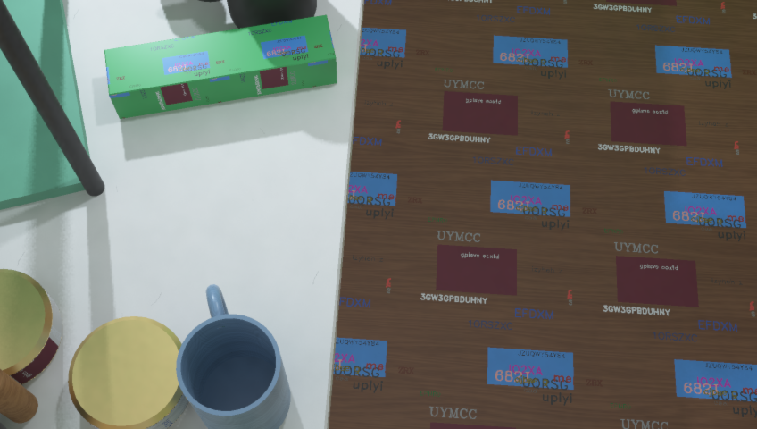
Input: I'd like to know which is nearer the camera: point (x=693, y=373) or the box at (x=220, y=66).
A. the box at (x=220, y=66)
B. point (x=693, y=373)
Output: A
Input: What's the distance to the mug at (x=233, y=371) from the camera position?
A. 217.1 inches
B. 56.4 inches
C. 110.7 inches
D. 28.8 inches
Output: D
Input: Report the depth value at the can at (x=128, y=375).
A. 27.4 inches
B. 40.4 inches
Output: A
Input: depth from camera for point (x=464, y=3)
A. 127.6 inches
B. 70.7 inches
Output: B
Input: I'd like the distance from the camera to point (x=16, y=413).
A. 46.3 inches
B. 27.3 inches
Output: B
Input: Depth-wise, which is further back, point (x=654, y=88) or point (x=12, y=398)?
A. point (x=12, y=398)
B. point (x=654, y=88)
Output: B
